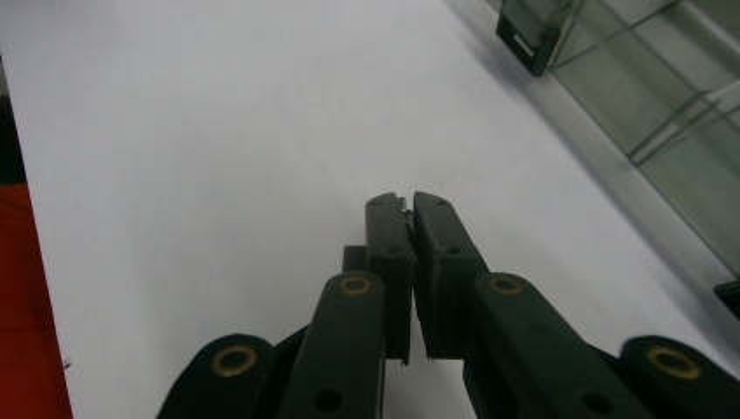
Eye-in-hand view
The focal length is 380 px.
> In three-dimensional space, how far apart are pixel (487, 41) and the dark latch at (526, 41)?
1.0 in
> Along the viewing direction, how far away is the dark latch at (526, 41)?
5.4 in
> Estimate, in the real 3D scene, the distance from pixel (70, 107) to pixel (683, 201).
10.2 in
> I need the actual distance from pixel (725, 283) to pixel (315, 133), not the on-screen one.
5.8 in
